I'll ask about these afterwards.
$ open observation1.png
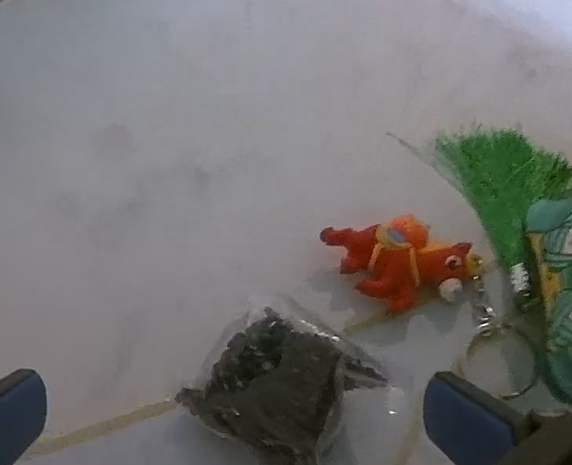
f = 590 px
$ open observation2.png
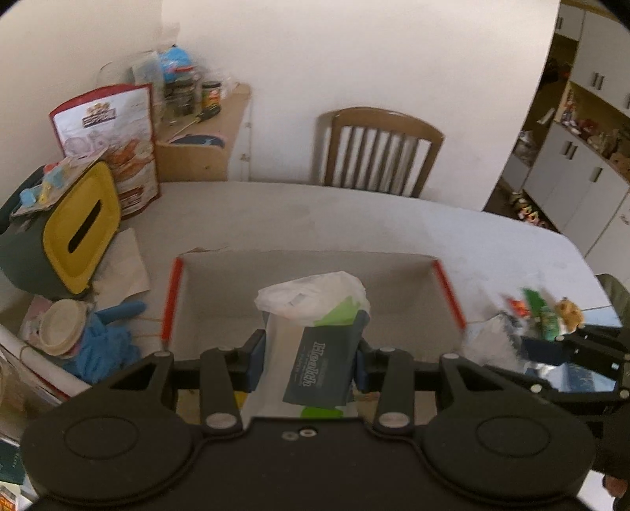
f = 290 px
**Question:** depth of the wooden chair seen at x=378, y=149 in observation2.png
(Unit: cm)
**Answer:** It's about 108.1 cm away.

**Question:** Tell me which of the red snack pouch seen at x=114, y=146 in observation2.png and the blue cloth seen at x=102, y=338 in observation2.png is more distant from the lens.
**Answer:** The red snack pouch is deeper.

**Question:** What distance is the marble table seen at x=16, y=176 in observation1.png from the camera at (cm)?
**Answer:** Somewhere near 24.3 cm.

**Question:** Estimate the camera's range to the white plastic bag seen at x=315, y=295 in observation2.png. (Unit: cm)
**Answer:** 16.1 cm from the camera.

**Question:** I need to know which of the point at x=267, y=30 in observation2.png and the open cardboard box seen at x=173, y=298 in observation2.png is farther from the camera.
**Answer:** Looks like the point at x=267, y=30 in observation2.png.

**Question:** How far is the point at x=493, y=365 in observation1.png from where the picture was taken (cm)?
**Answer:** About 19.0 cm from the camera.

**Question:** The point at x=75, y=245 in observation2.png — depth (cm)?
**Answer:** Around 28.5 cm.

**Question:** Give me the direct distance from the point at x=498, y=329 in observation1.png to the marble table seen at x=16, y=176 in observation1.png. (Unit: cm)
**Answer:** I get 21.1 cm.

